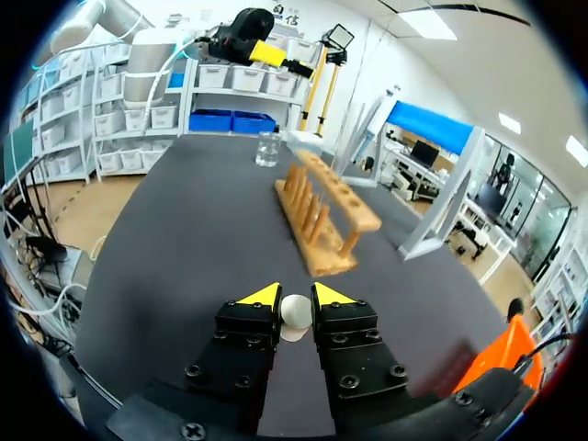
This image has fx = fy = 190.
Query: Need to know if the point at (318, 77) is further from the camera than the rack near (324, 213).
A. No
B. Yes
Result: B
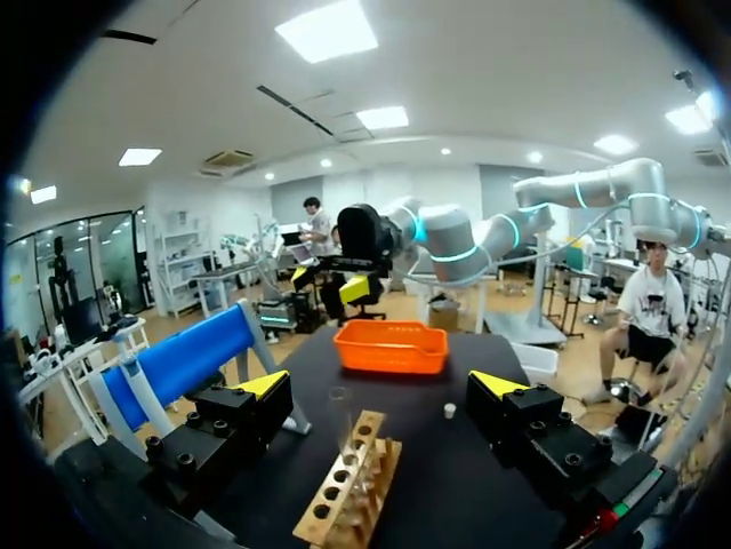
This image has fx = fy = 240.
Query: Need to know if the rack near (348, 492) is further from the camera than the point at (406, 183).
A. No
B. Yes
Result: A
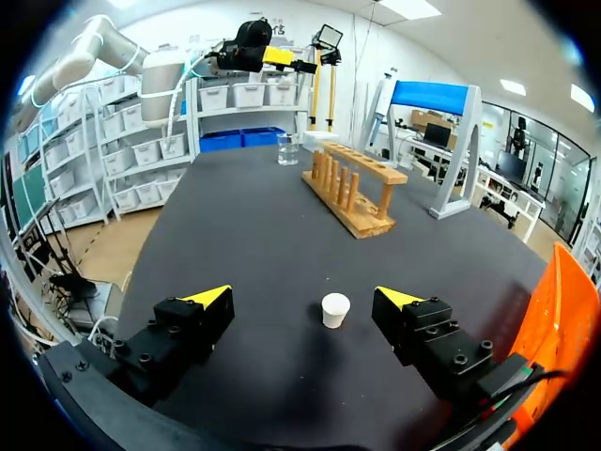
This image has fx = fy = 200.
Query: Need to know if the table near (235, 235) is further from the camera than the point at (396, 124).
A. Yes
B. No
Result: B
